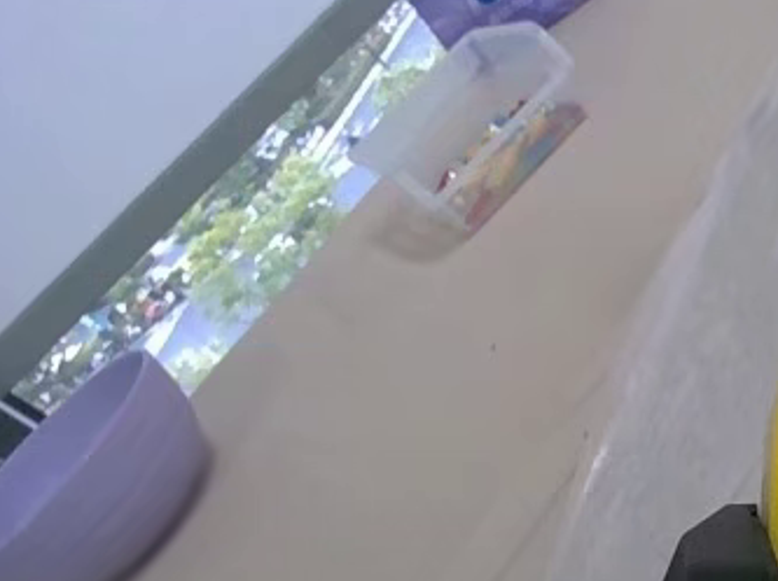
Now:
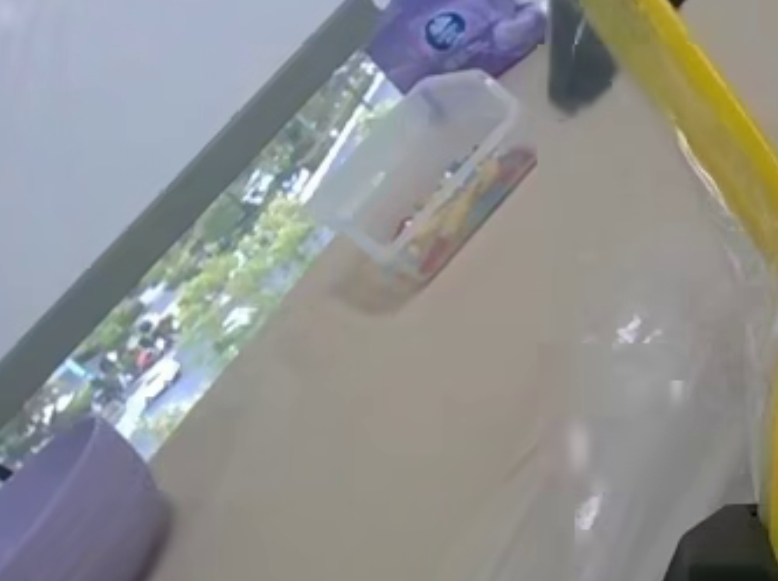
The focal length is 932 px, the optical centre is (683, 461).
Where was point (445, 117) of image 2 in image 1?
[492, 70]
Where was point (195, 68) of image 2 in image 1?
[229, 16]
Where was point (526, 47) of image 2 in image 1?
[572, 4]
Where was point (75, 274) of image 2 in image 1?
[104, 218]
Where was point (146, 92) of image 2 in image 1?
[179, 37]
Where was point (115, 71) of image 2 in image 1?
[150, 14]
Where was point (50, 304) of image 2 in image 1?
[77, 247]
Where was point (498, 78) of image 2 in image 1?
[549, 31]
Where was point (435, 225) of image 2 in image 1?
[481, 177]
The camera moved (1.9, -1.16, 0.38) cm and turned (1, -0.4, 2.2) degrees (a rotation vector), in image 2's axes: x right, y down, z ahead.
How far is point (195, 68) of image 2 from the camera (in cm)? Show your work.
Match in image 1: (229, 16)
Lens distortion: too large to triangulate
Estimated depth ~ 64.7 cm
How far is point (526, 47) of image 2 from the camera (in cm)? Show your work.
Match in image 1: (572, 4)
Lens distortion: small
Without the rotation = (572, 4) rotated by (-1, 0.4, -2.2) degrees = (562, 29)
Parallax in x = 562 - 526 = 36 px
Pixels from centre = 562 - 683 = -121 px
Depth = (focal length * move right - pixels from centre * move ahead) / parallax = (932 * 1.9 - (-121) * 0.38) / 36 = (1770.8 - (-45.98)) / 36 = 1816.78 / 36 = 50.5 cm
